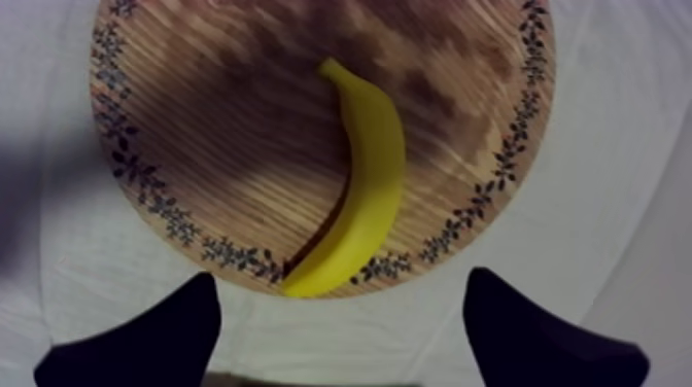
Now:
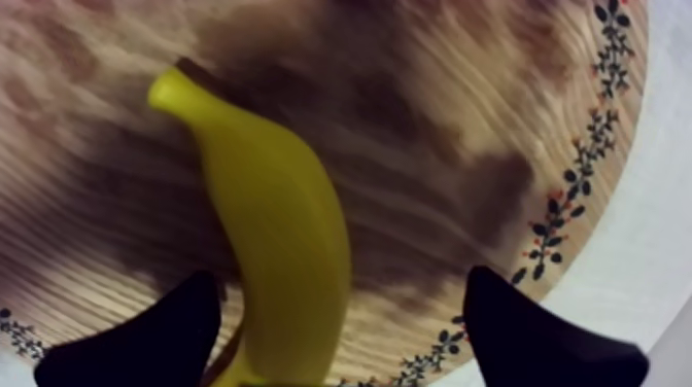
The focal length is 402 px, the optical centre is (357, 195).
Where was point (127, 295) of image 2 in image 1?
[268, 186]
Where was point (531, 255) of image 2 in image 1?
[496, 173]
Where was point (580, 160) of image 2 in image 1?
[518, 118]
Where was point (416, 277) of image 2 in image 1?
[433, 180]
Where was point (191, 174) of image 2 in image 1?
[324, 112]
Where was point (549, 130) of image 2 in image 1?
[499, 101]
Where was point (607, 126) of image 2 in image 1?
[533, 100]
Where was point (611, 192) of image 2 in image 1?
[540, 139]
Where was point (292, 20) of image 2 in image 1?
[380, 42]
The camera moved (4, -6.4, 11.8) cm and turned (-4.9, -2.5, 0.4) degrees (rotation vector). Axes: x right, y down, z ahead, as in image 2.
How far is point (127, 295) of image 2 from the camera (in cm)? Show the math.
Same point in image 1: (268, 186)
Lens distortion: too large to triangulate
Estimated depth ≈ 12.7 cm
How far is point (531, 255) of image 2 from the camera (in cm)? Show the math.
Same point in image 1: (496, 173)
Lens distortion: too large to triangulate
Estimated depth ≈ 14.8 cm
